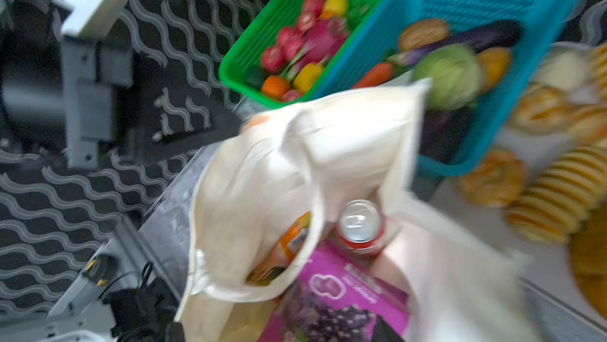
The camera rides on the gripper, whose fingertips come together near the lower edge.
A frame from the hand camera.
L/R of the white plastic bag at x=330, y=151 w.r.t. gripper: Right
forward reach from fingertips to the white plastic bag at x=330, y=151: 15.2 cm
